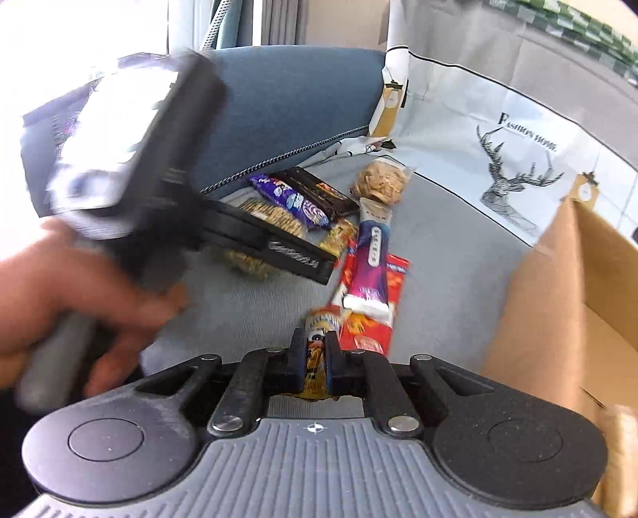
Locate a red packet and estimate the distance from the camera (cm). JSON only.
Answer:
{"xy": [369, 335], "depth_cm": 23.0}

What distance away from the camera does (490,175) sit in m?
0.46

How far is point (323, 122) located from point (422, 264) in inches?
9.71

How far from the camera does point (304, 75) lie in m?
0.33

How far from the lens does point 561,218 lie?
0.22m

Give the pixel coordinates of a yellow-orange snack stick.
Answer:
(319, 335)

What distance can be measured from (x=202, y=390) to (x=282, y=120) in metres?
0.33

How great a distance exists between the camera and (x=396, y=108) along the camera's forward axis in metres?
0.49

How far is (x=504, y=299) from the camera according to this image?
0.957ft

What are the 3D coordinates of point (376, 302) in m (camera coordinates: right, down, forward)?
(0.049, 0.029, 0.244)

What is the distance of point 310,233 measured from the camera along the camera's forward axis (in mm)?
310

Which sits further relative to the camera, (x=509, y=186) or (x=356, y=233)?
(x=509, y=186)

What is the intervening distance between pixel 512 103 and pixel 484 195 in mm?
203

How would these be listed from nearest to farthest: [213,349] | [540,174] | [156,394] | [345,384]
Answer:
[156,394]
[345,384]
[213,349]
[540,174]

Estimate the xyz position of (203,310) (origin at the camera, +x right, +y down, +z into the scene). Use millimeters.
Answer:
(-95, 35, 234)

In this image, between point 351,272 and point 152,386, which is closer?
point 152,386

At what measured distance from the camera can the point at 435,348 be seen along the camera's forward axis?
9.53 inches

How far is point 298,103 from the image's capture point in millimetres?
334

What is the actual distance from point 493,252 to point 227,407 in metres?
0.38
